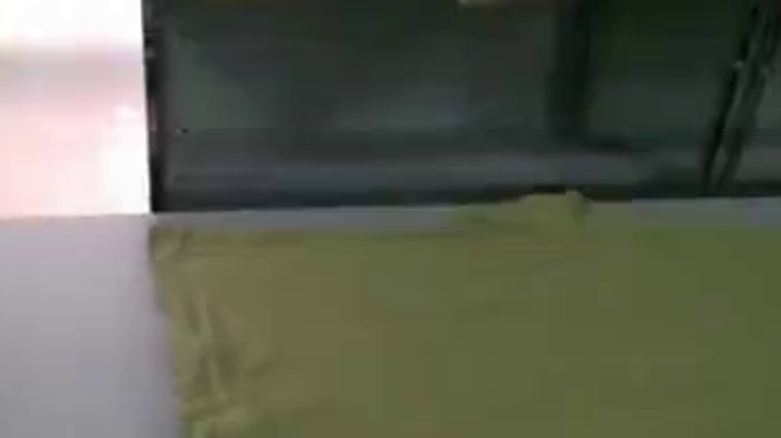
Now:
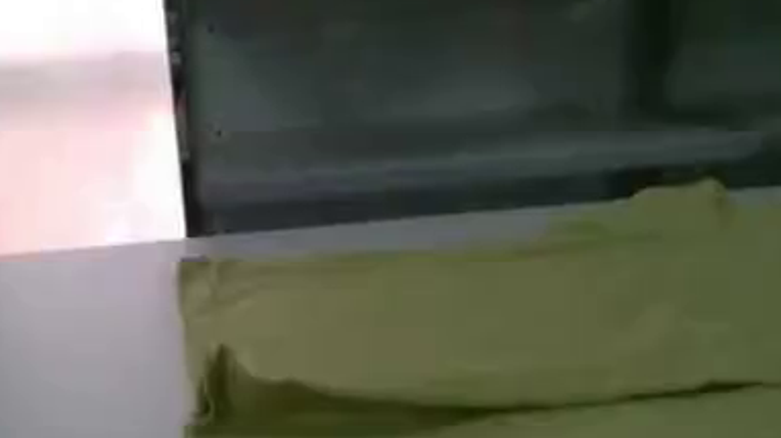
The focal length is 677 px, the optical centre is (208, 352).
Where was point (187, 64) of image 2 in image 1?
[160, 67]
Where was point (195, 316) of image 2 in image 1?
[158, 269]
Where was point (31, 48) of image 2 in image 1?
[11, 35]
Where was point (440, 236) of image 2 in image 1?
[360, 224]
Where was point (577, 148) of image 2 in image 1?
[501, 165]
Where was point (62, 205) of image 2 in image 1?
[32, 187]
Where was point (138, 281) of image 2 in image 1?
[112, 243]
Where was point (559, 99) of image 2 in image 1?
[493, 120]
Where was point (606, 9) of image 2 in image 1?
[537, 43]
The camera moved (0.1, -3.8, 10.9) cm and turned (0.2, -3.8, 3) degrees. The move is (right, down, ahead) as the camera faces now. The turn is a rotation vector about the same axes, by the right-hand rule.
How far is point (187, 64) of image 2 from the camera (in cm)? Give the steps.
Same point in image 1: (160, 67)
Lens distortion: small
Without the rotation = (160, 67) rotated by (-0.2, 3.8, -3) degrees = (190, 72)
Disparity in y = 72 - 64 = 8 px, too small to triangulate
Depth ≈ 133.4 cm
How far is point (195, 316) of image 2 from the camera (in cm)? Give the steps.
Same point in image 1: (158, 269)
Lens distortion: small
Without the rotation = (158, 269) rotated by (-0.2, 3.8, -3) degrees = (199, 273)
Disparity in y = 273 - 316 = -43 px
Pixels from centre = 273 - 352 = -79 px
Depth = (focal length × move down - pixels from centre × move ahead) / disparity = (677 × (-3.8) - (-79) × 10.9) / (-43) = (-2572.6 - (-861.1)) / (-43) = -1711.5 / (-43) = 39.8 cm
